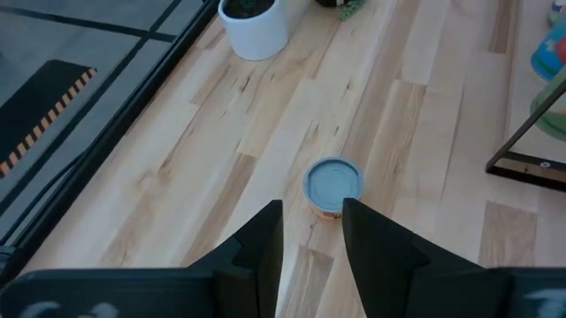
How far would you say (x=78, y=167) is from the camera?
407 mm

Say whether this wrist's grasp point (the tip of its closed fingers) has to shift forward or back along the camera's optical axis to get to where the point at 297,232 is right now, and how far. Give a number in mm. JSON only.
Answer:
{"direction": "forward", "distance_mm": 215}

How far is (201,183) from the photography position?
0.378 metres

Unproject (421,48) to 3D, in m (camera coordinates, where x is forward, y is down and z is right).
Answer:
(0.425, -0.170, 0.203)

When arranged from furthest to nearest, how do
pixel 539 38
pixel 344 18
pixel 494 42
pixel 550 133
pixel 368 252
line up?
pixel 344 18 > pixel 494 42 > pixel 539 38 > pixel 550 133 > pixel 368 252

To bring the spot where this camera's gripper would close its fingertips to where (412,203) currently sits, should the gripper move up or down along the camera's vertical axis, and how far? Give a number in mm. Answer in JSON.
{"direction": "down", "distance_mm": 27}

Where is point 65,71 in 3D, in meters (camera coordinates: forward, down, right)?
(1.997, -0.636, -1.551)

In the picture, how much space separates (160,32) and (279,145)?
82.25 inches

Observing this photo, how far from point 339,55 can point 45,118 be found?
2.096 m

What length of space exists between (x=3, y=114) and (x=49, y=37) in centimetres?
78.0

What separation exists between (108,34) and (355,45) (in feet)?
7.803

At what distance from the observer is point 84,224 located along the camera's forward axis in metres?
0.377

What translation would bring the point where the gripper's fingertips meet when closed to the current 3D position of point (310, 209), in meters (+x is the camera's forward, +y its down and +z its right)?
(0.225, 0.037, 0.019)

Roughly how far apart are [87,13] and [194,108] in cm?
270.0

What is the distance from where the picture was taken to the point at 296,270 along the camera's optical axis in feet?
1.000

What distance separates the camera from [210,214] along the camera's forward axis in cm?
35.4

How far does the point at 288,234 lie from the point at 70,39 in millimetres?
2720

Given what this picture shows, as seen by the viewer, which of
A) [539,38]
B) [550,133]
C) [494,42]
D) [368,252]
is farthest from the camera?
[494,42]

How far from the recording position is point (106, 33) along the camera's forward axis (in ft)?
7.083

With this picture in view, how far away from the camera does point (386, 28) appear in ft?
1.498

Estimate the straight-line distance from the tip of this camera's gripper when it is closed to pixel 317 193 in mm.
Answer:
206

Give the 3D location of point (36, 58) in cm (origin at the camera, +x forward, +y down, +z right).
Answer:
(214.0, -78.1, -188.1)

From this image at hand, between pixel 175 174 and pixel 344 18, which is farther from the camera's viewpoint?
pixel 344 18

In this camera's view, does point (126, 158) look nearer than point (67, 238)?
No

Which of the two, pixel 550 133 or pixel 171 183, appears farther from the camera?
pixel 171 183

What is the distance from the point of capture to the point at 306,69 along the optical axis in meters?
0.444

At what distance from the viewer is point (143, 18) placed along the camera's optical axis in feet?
7.148
